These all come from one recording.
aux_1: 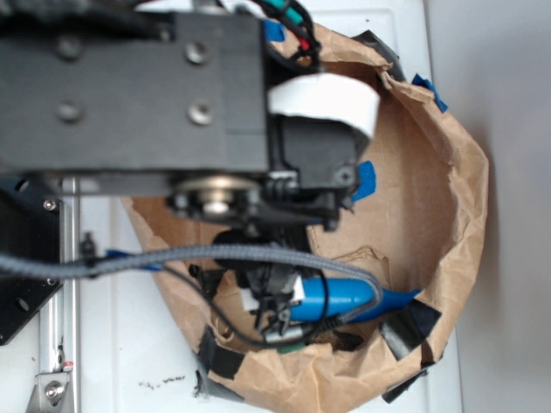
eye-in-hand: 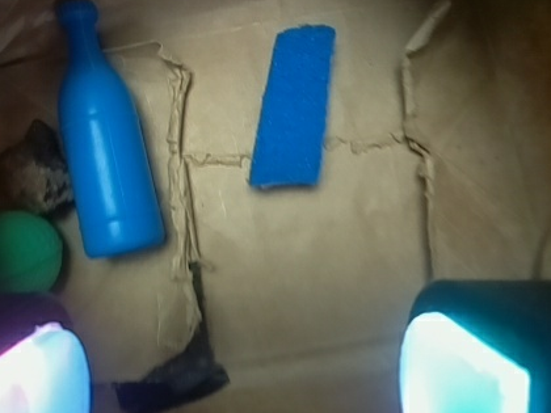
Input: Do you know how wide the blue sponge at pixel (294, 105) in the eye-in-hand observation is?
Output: Best guess: 2.7 cm.
